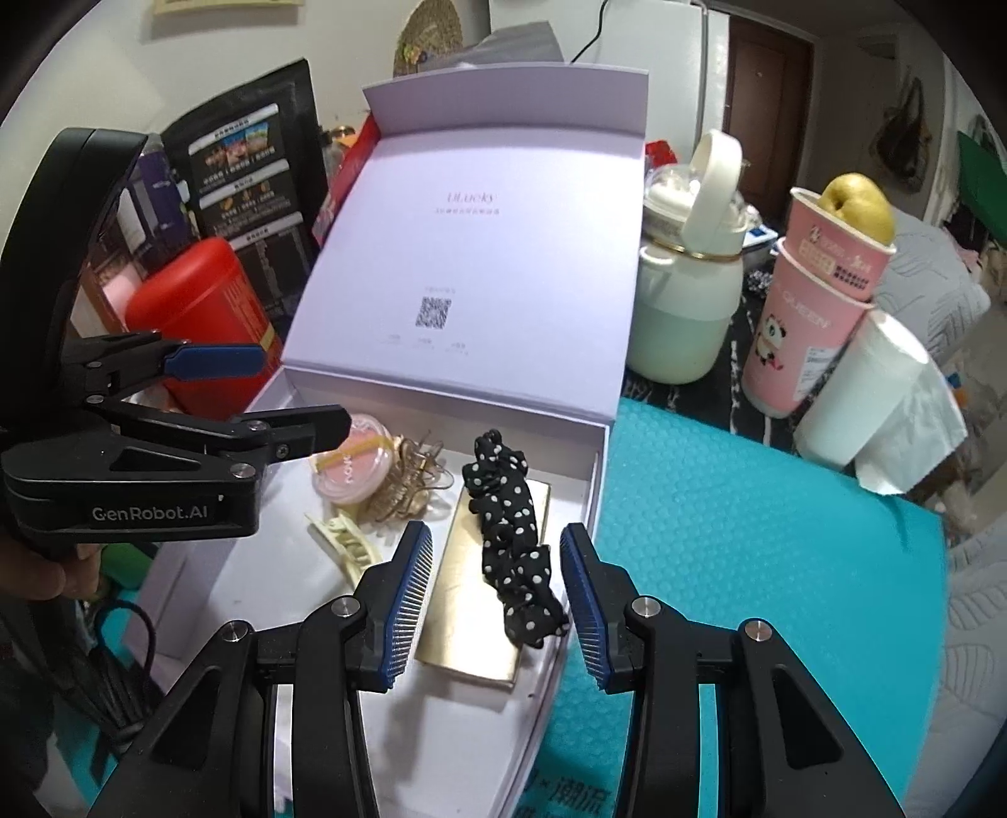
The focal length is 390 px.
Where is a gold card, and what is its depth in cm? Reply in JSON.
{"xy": [463, 637], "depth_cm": 14.7}
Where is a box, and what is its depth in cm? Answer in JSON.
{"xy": [466, 302], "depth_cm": 21.3}
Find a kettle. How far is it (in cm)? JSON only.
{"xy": [697, 219], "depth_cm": 17.8}
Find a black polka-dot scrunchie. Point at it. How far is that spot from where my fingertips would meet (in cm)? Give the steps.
Where the fingertips would meet: at (499, 536), depth ≈ 12.9 cm
Black polka-dot scrunchie: at (515, 564), depth ≈ 14.2 cm
Forward = object depth - fingertip depth = 14.2 - 12.9 = 1.3 cm
Right of the fingertips ≈ 0.7 cm
Down from the fingertips ≈ 1.5 cm
Total distance = sqrt(forward^2 + right^2 + down^2) = sqrt(1.3^2 + 0.7^2 + 1.5^2) = 2.1 cm
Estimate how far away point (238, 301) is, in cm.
21.4
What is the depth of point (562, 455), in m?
0.220
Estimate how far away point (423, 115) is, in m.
0.236
